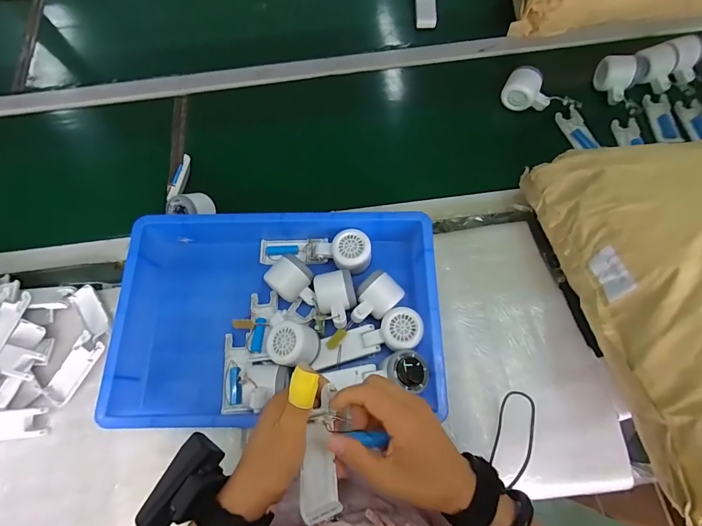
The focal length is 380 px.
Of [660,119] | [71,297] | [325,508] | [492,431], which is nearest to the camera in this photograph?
[325,508]

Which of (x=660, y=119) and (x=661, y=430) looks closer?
(x=661, y=430)

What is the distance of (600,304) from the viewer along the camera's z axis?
46.0 cm

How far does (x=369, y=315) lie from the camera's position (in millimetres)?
535

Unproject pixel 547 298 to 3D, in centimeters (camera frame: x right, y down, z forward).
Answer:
(29.2, 5.3, 56.2)

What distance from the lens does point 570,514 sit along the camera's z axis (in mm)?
1099

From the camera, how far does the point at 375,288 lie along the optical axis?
0.529 m

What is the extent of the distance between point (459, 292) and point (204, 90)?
0.634m

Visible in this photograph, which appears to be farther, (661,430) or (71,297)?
(71,297)

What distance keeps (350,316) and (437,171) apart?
43.5 centimetres

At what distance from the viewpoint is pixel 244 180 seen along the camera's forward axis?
84.7cm

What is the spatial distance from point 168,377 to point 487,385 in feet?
1.486

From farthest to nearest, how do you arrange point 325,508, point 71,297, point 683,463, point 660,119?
point 660,119 → point 71,297 → point 683,463 → point 325,508

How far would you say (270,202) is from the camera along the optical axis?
87.2cm

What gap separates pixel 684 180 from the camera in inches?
15.83

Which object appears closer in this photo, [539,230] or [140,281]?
[140,281]

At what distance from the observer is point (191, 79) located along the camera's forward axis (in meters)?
0.760

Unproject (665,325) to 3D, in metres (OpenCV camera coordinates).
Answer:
(0.324, 0.065, 0.388)

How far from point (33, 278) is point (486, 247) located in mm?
715

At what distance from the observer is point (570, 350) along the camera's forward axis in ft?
1.750

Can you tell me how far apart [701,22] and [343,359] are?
95.1 cm

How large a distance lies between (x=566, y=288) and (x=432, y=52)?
530 mm

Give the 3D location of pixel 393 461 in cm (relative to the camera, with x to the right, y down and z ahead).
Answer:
(3.4, 16.0, 30.5)
